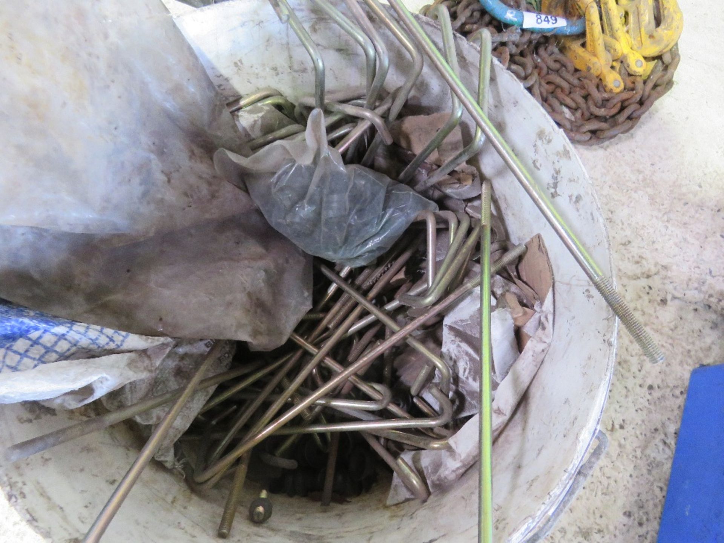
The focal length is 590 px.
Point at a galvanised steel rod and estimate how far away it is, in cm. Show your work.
Location: (109, 417)
Opposite edges: (5, 457), (259, 365)
Size in the image = sqrt((259 - 5)**2 + (457 - 365)**2) = 270 px
Physical size ~ 22.3 cm
Distance from the camera = focal length * physical size / size in the image = 590 * 22.3 / 270 = 48.7 cm
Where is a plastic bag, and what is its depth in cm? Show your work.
Location: (325, 196)
Opposite edges: (217, 153), (403, 231)
Size in the image = sqrt((403 - 217)**2 + (231 - 153)**2) = 202 px
Physical size ~ 20.1 cm
Distance from the camera = focal length * physical size / size in the image = 590 * 20.1 / 202 = 58.7 cm
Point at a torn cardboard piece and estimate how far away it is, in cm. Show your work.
Location: (506, 388)
Opposite edges: (402, 501), (546, 251)
Size in the image = sqrt((546 - 402)**2 + (501 - 251)**2) = 289 px
Physical size ~ 27.2 cm
Distance from the camera = focal length * physical size / size in the image = 590 * 27.2 / 289 = 55.5 cm
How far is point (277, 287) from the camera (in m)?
0.613
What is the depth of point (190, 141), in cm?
56.9
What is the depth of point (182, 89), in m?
0.550
